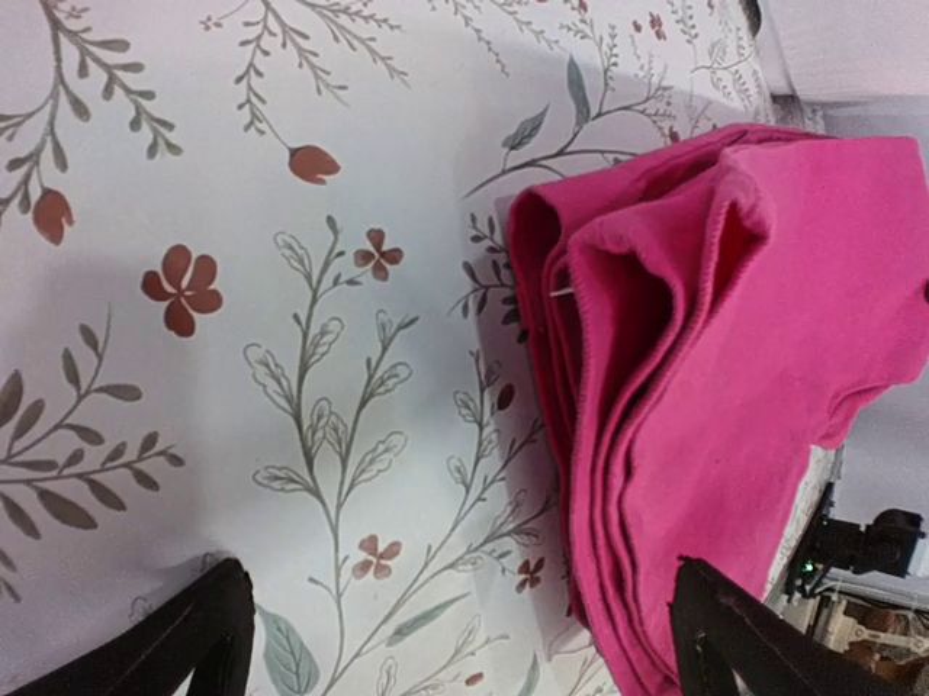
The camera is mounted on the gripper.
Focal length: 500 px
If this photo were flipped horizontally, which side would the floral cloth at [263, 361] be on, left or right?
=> right
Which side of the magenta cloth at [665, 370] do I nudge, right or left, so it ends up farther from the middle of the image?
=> left
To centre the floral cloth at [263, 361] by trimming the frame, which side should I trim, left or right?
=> right
